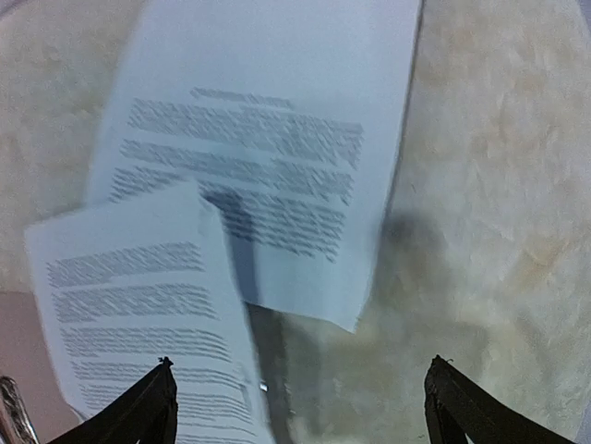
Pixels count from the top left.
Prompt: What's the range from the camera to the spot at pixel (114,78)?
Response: 19.2 cm

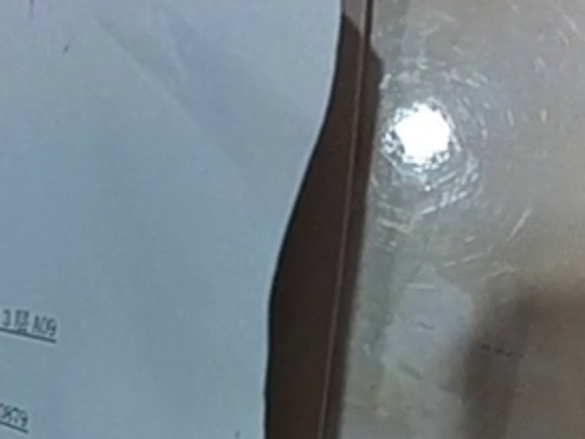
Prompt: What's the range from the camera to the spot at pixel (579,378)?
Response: 10.2 cm

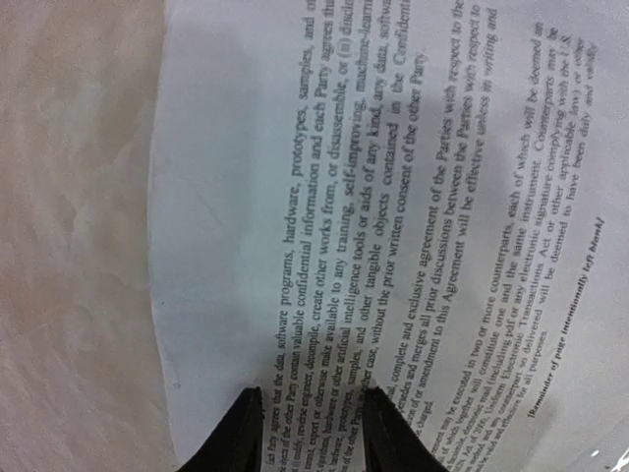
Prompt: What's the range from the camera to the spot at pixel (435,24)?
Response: 6.4 cm

